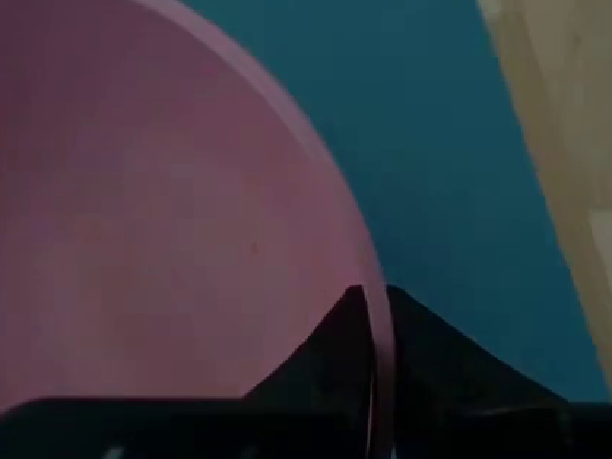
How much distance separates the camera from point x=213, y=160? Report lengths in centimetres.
about 12.2 cm
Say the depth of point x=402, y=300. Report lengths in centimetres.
about 9.5 cm
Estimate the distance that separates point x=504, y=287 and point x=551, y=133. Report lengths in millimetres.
about 56 mm
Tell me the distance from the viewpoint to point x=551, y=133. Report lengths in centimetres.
about 15.8 cm
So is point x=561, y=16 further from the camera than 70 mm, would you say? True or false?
true
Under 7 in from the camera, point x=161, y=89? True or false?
true
